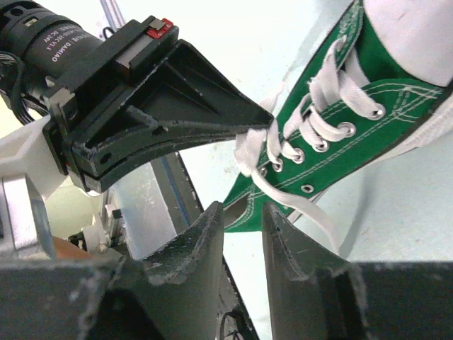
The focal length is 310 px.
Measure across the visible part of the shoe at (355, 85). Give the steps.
Physical size: about 8.6 cm
Opposite edges: (320, 47), (412, 148)
Apparent size = sqrt((412 - 320)^2 + (148 - 47)^2) = 137 px
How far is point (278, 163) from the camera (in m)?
0.199
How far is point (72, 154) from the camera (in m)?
0.152
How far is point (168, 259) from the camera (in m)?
0.080
